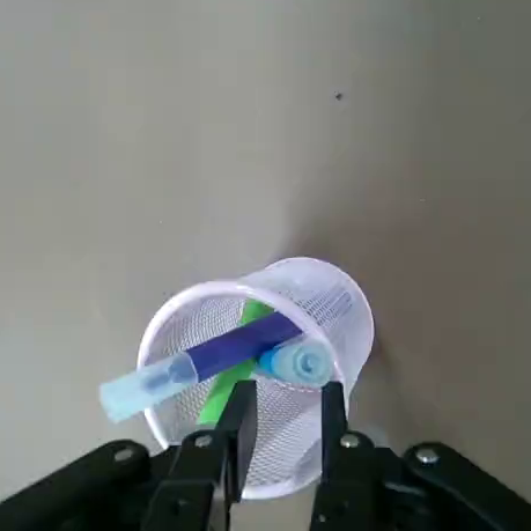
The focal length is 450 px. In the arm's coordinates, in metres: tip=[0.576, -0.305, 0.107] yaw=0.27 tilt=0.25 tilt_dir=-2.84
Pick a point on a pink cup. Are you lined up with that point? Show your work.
Pink cup: at (333, 292)
Spot straight below the gripper: (310, 376)
Gap right in the image ~ -0.001 m
Gap up in the image ~ 0.026 m
Image right, in the arm's axes = (cos(yaw), sin(yaw)) = (cos(0.27), sin(0.27)) = (0.964, 0.267)
Image up, in the arm's axes = (-sin(yaw), cos(yaw)) = (-0.267, 0.964)
Move = gap right * image right + gap up * image up = -0.001 * (0.964, 0.267) + 0.026 * (-0.267, 0.964) = (-0.008, 0.025) m
New position = tip + move = (0.576, -0.305) + (-0.008, 0.025) = (0.568, -0.280) m
Distance to move = sqrt((-0.008)**2 + 0.025**2) = 0.026 m
Lined up (within 0.02 m)? 0.026 >= 0.02, so no
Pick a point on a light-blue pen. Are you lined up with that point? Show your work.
Light-blue pen: at (301, 363)
Spot straight below the gripper: (310, 376)
Gap right in the image ~ -0.005 m
Gap up in the image ~ 0.004 m
Image right, in the arm's axes = (cos(yaw), sin(yaw)) = (cos(0.27), sin(0.27)) = (0.964, 0.267)
Image up, in the arm's axes = (-sin(yaw), cos(yaw)) = (-0.267, 0.964)
Move = gap right * image right + gap up * image up = -0.005 * (0.964, 0.267) + 0.004 * (-0.267, 0.964) = (-0.006, 0.003) m
New position = tip + move = (0.576, -0.305) + (-0.006, 0.003) = (0.570, -0.302) m
Distance to move = sqrt((-0.006)**2 + 0.003**2) = 0.007 m
Lined up (within 0.02 m)? 0.007 < 0.02, so yes
